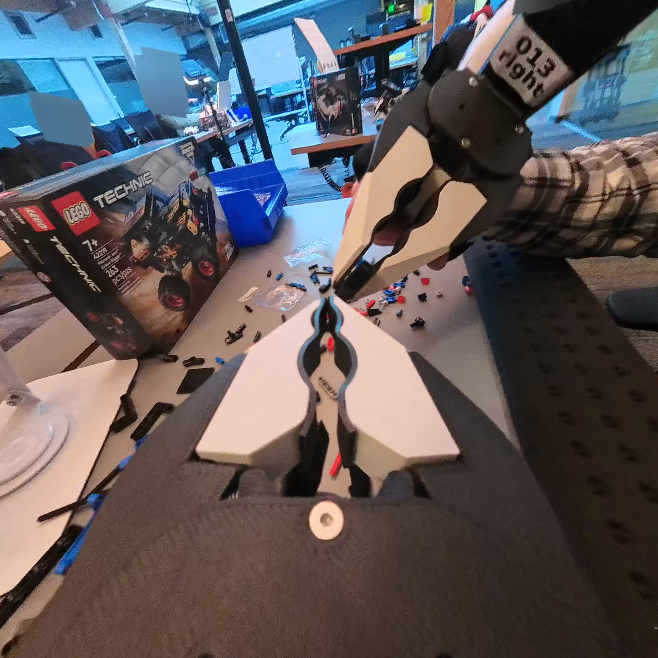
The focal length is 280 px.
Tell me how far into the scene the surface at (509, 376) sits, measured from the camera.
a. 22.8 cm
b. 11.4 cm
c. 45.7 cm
a.
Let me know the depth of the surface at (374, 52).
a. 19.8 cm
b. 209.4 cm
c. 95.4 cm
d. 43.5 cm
b.
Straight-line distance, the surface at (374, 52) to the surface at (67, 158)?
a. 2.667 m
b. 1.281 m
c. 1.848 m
a.
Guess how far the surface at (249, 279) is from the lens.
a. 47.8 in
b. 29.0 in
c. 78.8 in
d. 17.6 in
d.
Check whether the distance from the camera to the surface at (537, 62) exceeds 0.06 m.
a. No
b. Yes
b.
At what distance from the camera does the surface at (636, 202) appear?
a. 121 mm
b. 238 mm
b.
